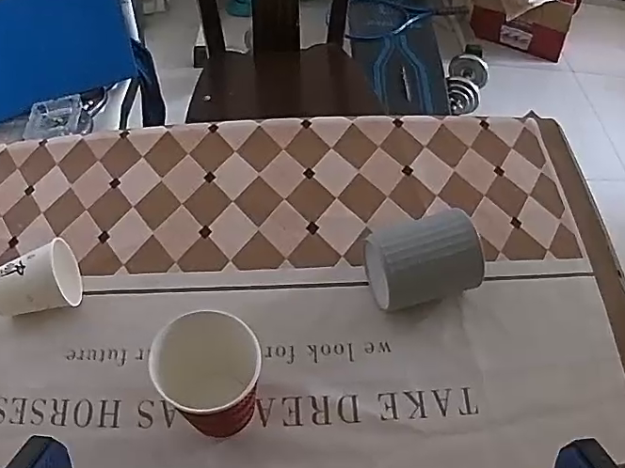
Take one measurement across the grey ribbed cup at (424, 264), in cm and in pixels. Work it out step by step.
Real size ≈ 8.4 cm
Opposite edges: (411, 220), (437, 303)
Size in pixels = √((437 − 411)² + (303 − 220)²) = 87 px
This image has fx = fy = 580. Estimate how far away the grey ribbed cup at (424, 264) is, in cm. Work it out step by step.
Distance from the camera = focal length × real size ÷ size in pixels = 580 × 8.4 ÷ 87 = 56.0 cm
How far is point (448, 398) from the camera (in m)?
0.54
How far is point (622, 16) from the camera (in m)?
2.33
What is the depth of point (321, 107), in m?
1.26
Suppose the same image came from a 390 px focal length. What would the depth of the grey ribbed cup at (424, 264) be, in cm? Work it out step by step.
Distance from the camera = focal length × real size ÷ size in pixels = 390 × 8.4 ÷ 87 = 37.7 cm
